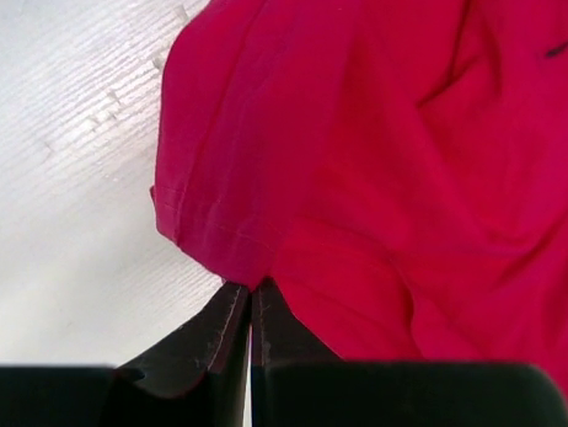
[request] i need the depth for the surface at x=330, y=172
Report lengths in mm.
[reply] about 272 mm
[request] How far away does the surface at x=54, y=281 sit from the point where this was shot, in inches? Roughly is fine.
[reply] about 11 in
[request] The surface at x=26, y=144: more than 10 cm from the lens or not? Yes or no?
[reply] yes
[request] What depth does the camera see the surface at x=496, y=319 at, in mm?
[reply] about 309 mm
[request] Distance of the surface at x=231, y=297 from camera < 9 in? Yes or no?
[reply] yes
